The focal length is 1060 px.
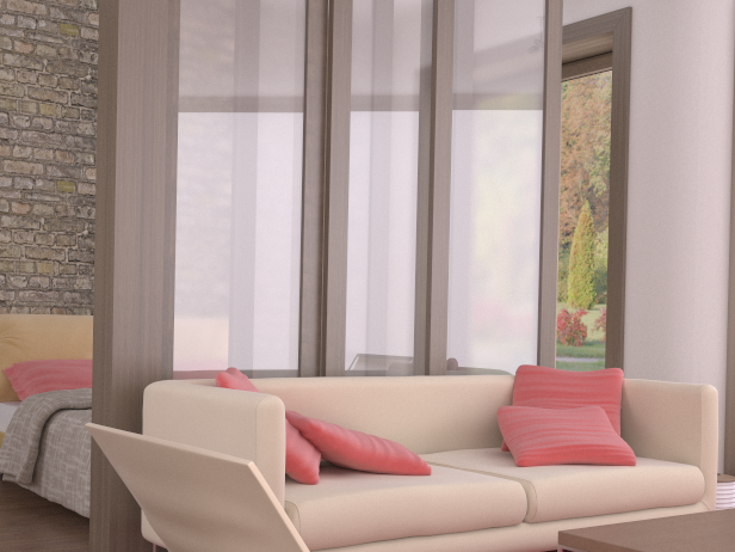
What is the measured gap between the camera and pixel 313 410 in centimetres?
416

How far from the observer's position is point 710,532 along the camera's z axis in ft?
10.1

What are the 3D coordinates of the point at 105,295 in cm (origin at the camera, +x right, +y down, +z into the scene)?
(-99, 8, 399)

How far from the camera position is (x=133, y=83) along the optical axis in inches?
158

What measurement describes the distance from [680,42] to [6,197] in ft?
13.5

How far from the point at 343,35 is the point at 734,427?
3051 mm

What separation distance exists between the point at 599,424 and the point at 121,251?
6.71 feet

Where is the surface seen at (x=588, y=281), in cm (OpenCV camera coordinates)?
(145, 4, 701)

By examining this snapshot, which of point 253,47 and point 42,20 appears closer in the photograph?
point 253,47

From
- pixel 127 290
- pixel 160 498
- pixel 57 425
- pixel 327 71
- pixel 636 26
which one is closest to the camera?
pixel 160 498

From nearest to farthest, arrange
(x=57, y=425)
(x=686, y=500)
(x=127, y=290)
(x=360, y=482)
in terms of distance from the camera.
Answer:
(x=360, y=482) → (x=127, y=290) → (x=686, y=500) → (x=57, y=425)

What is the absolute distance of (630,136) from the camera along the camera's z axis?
636 centimetres

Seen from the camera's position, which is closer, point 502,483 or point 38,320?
point 502,483

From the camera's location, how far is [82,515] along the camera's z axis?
468cm

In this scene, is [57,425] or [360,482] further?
[57,425]

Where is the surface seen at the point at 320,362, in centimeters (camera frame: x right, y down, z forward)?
(-21, 38, 459)

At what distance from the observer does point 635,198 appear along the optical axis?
630 cm

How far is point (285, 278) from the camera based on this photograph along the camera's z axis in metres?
4.51

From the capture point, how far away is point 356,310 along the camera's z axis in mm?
4669

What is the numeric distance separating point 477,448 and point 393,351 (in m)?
0.57

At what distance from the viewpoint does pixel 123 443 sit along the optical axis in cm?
201

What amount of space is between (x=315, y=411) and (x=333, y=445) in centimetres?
54

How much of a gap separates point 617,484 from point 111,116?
7.74ft
